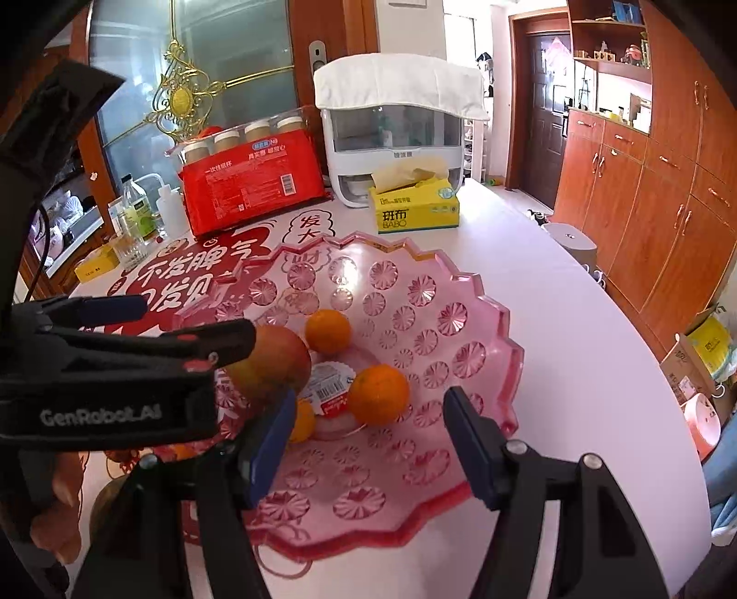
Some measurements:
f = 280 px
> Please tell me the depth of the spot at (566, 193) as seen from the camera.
approximately 148.8 cm
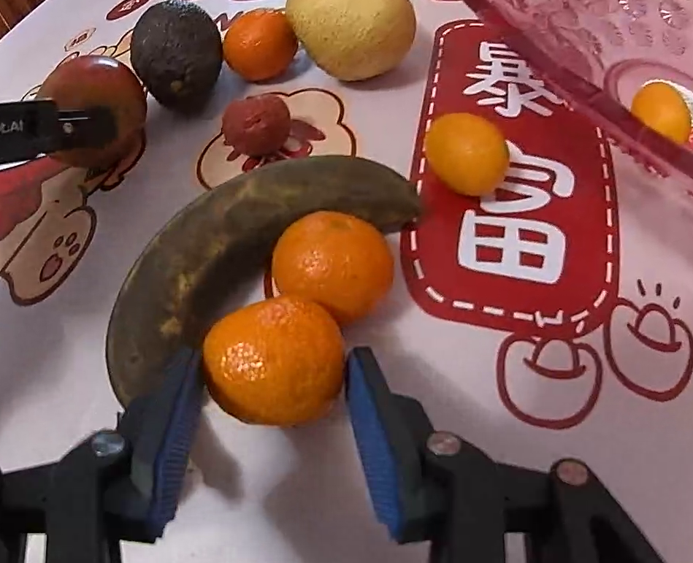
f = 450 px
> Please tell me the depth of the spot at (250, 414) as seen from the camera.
approximately 10.2 cm
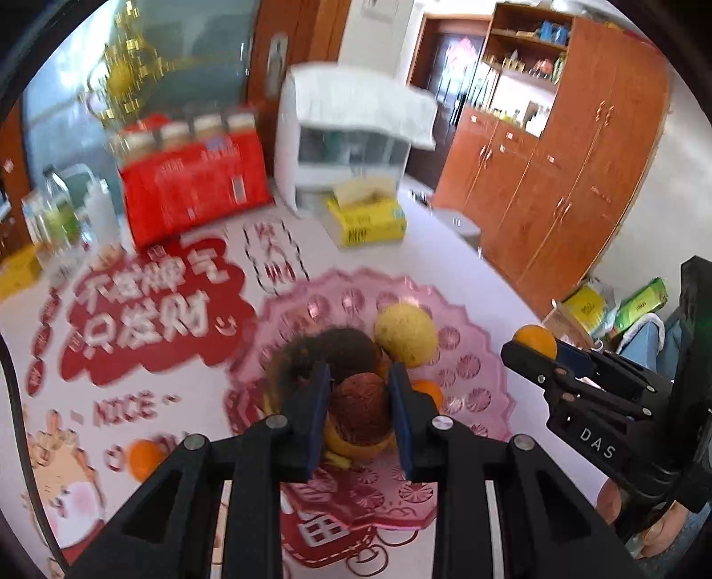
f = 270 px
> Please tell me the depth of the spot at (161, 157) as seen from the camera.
approximately 31.8 cm
